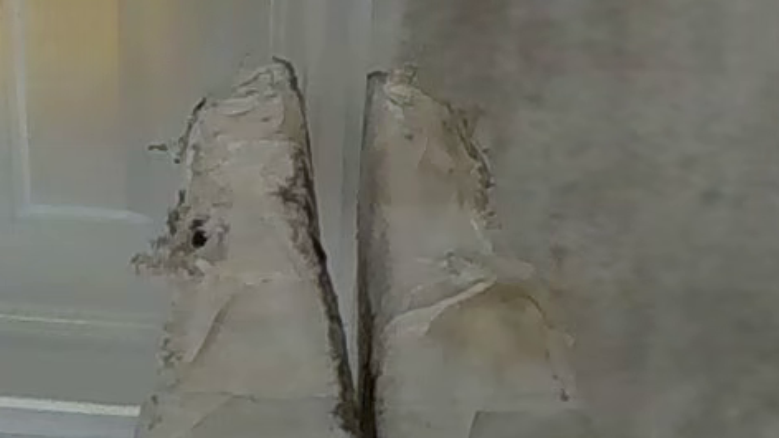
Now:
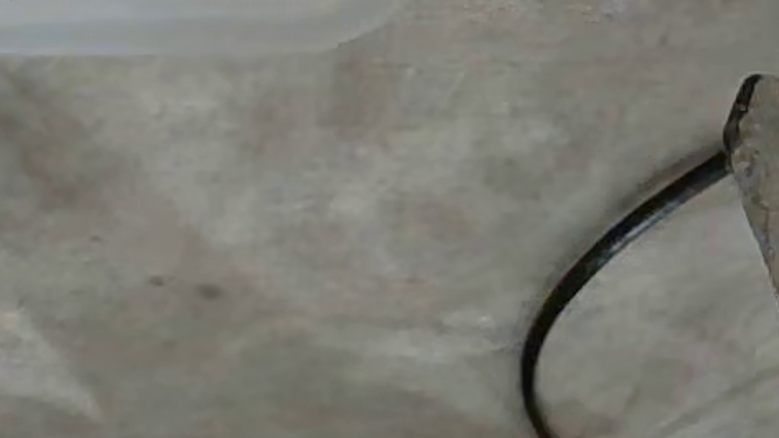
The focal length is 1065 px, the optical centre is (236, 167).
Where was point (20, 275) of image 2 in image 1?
out of view
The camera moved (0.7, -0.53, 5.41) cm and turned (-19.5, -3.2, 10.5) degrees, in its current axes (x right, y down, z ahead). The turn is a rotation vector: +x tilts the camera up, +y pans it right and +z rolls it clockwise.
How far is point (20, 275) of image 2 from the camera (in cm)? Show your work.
Match in image 1: out of view, so can't triangulate
Depth ≈ 29.9 cm
